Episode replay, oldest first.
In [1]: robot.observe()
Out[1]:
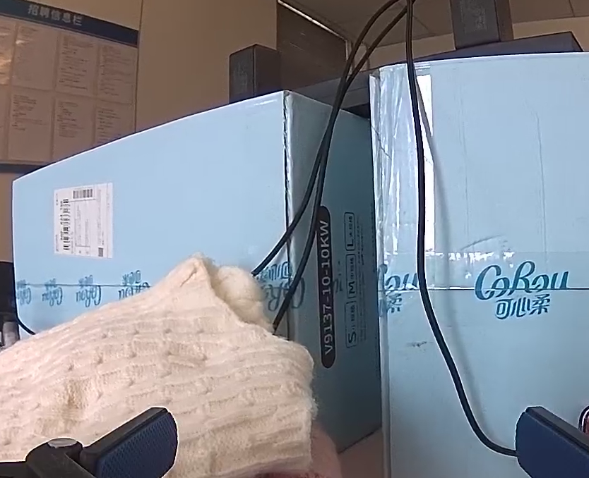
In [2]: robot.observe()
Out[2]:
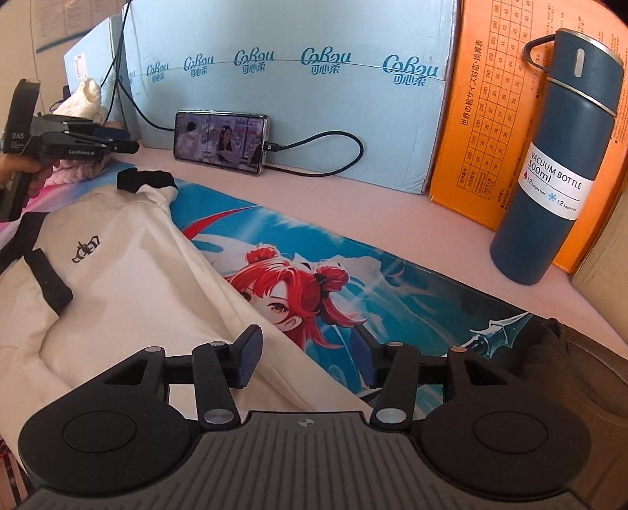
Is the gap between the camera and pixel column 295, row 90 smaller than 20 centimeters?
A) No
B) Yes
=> A
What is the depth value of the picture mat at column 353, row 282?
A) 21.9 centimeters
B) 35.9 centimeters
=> A
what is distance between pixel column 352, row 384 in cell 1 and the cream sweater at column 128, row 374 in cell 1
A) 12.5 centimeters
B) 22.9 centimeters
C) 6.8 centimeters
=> B
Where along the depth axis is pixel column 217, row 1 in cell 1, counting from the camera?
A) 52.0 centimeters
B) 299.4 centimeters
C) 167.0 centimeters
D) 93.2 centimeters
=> B
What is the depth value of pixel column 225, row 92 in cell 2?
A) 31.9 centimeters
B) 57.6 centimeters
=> A
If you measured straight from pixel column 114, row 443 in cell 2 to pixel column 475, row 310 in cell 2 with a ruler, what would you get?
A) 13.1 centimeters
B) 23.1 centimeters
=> B
